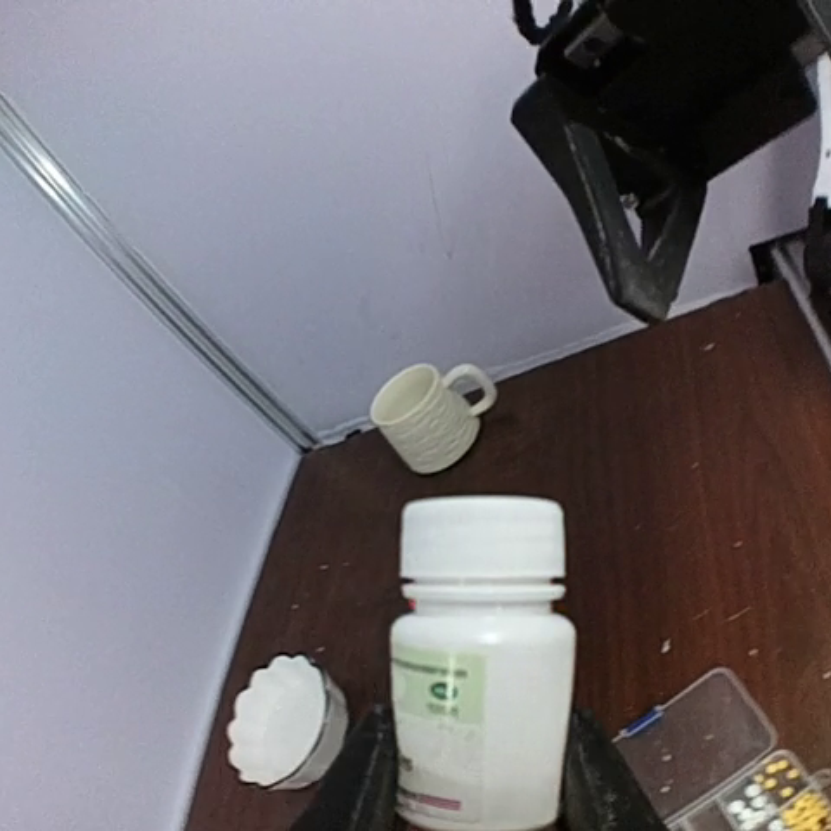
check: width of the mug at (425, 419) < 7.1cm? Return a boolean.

False

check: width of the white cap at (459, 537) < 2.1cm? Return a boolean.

True

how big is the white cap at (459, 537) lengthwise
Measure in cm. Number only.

2.3

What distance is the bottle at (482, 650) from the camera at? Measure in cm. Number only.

7.2

